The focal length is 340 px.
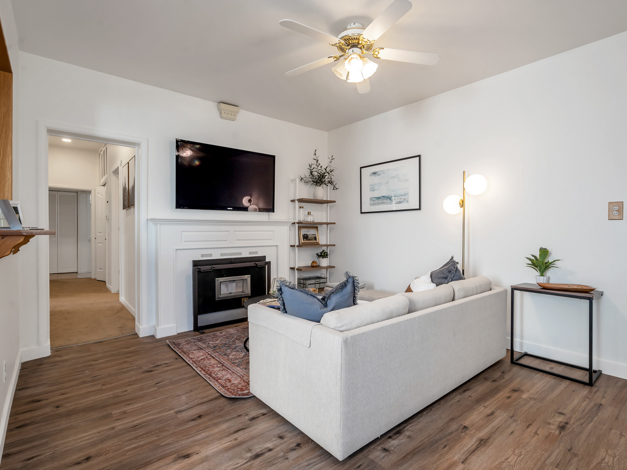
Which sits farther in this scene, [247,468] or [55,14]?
[55,14]

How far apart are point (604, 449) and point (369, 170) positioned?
3.55 meters

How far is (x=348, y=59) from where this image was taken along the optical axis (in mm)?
2454

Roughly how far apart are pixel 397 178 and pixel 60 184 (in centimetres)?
698

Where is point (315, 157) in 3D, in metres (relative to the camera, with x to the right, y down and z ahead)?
(0.03, -1.18, 5.17)

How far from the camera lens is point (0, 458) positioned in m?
1.73

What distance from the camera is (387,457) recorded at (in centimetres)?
172

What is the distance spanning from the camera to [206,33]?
264 centimetres

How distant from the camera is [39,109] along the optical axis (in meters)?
3.08

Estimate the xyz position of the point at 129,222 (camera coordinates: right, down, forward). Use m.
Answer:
(-2.51, -0.17, 4.73)

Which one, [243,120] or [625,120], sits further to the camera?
[243,120]

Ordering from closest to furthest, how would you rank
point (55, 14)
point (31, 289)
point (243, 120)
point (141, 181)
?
point (55, 14) < point (31, 289) < point (141, 181) < point (243, 120)

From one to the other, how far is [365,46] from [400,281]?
107 inches

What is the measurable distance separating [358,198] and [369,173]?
1.26 feet

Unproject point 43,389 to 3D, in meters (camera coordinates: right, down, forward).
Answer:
(-1.95, 1.12, 2.52)

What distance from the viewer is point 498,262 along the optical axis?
10.9ft

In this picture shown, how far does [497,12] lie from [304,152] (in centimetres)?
308

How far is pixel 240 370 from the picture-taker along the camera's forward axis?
2789 mm

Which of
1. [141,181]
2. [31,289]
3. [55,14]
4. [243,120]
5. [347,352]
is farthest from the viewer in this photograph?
[243,120]

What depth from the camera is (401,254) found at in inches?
166

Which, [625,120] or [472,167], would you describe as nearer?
[625,120]

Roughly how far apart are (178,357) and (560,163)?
3793mm

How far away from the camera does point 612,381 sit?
2561mm
